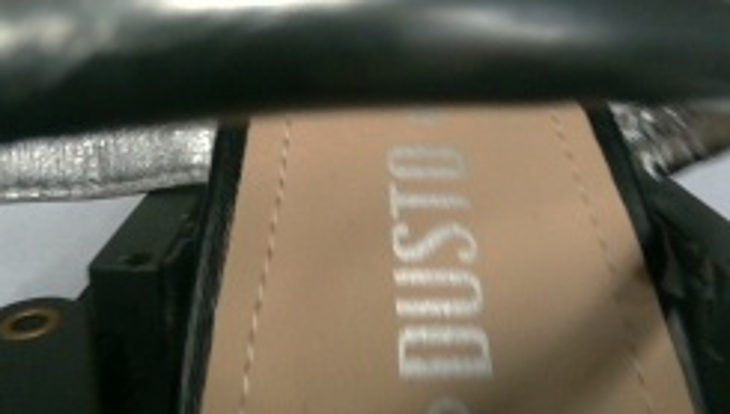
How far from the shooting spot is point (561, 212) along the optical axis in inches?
2.98

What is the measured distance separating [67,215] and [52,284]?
0.040 feet

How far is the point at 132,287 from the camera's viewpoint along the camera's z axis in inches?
2.77

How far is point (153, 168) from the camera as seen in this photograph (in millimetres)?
91

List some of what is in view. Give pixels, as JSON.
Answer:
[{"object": "black ankle strap", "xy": [260, 4]}]

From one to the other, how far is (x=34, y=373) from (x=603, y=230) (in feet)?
0.20

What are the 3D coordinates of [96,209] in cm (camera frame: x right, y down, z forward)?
(-4.6, 0.1, 11.1)

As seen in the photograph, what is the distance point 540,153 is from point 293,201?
3.2 centimetres

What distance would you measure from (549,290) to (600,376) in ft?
0.03

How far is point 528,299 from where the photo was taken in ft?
0.22

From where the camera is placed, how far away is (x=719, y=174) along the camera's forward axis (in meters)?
0.13

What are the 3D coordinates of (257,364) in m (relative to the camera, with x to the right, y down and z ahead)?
(-0.010, 0.015, 0.063)

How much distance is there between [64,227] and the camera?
11.4 cm

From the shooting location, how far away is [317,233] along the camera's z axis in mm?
73

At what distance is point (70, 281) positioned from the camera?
0.11 m
